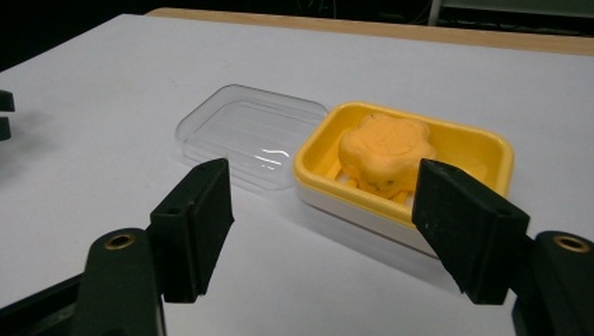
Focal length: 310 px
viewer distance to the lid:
301 millimetres.
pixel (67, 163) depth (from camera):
304 millimetres.
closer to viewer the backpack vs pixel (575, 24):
Not visible.
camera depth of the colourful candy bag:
Can't see any colourful candy bag.
